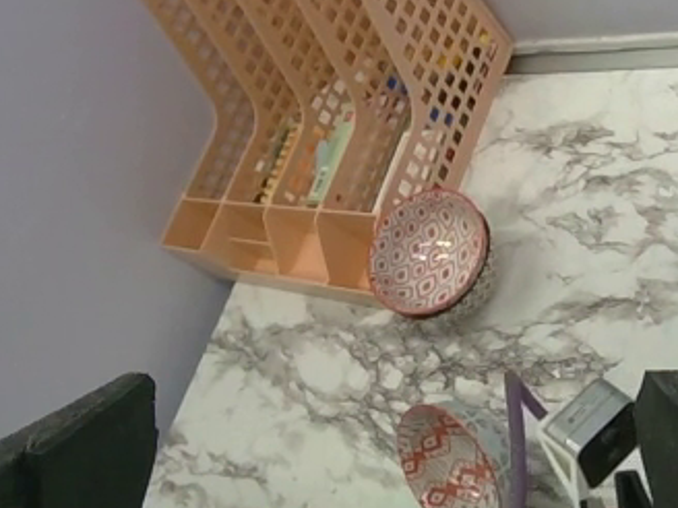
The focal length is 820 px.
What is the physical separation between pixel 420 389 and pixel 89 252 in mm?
406

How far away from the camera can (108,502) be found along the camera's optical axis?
12.8cm

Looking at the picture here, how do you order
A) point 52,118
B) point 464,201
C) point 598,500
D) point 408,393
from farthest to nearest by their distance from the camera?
1. point 52,118
2. point 408,393
3. point 464,201
4. point 598,500

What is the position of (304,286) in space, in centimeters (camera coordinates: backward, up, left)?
(-87.6, -3.5, 3.4)

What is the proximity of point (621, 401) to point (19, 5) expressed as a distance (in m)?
0.72

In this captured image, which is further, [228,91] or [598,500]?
[228,91]

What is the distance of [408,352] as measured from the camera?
774 millimetres

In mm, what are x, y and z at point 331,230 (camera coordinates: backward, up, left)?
(-805, 23, 5)

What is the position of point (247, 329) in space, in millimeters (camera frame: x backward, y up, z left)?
(-945, -87, 102)

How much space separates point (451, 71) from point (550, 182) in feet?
0.50

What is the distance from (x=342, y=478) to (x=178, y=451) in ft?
0.82

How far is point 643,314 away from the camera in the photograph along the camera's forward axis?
629 millimetres

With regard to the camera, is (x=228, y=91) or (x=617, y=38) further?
(x=228, y=91)

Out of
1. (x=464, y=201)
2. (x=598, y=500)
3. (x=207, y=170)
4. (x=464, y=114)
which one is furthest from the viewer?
(x=207, y=170)

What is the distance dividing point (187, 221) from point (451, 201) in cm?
37.6

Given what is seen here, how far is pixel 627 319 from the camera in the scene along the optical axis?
0.64 meters

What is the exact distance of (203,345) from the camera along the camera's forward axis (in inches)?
40.43

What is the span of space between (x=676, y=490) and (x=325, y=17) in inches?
28.04

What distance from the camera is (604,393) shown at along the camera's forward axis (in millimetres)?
396

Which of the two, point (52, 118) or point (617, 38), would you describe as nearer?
point (617, 38)

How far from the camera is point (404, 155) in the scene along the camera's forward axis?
770 millimetres

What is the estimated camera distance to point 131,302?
957mm

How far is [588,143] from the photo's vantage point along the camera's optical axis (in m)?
0.74
